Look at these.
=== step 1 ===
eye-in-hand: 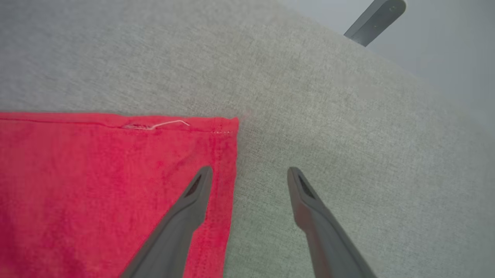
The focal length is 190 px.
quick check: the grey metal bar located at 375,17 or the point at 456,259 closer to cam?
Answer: the point at 456,259
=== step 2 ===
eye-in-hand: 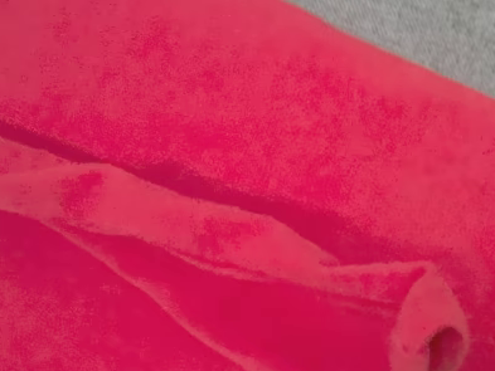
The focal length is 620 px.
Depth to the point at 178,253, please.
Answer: around 14.6 centimetres
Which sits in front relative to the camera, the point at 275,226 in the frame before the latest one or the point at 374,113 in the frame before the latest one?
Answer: the point at 275,226 in the frame before the latest one
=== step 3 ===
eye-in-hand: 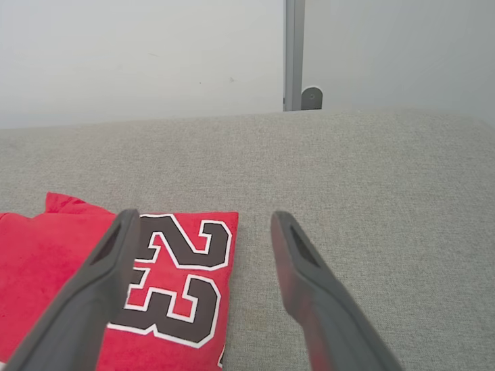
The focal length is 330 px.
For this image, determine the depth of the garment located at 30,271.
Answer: around 25.0 centimetres
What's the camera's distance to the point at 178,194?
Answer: around 34.4 centimetres
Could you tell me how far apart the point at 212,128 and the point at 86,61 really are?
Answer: around 38.1 centimetres
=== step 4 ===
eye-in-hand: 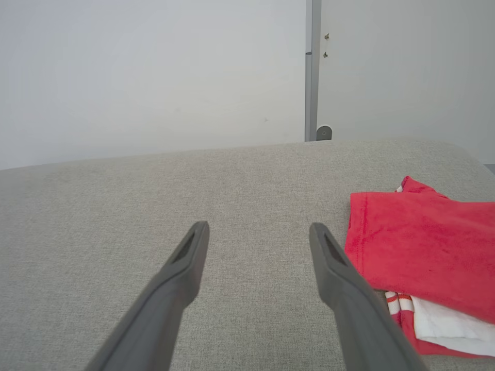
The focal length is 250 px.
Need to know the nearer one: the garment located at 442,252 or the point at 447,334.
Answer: the point at 447,334
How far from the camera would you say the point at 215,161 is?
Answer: around 44.0 centimetres
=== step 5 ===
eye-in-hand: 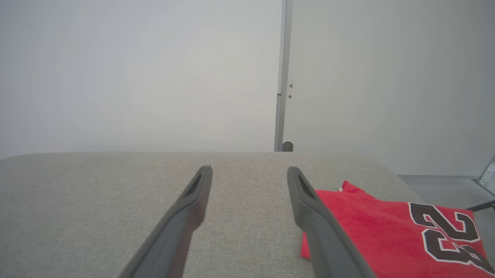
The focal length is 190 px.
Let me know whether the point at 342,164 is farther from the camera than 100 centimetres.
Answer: no
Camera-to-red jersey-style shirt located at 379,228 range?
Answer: around 25.0 centimetres
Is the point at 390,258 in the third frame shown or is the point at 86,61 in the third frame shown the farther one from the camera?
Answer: the point at 86,61 in the third frame shown
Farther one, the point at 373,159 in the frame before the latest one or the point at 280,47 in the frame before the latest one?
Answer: the point at 280,47 in the frame before the latest one
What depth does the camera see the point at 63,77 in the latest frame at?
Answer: around 63.9 centimetres
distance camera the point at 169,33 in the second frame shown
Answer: around 16.7 centimetres
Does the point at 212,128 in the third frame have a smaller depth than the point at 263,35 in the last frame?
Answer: yes
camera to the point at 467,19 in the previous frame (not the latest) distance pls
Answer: around 56.5 centimetres
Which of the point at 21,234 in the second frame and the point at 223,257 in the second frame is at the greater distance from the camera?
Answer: the point at 21,234 in the second frame
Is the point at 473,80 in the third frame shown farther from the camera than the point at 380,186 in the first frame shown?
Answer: yes
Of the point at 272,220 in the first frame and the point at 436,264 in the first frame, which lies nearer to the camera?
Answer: the point at 272,220 in the first frame
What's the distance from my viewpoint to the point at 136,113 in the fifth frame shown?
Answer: around 69.2 centimetres
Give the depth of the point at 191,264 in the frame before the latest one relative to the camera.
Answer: around 8.6 centimetres
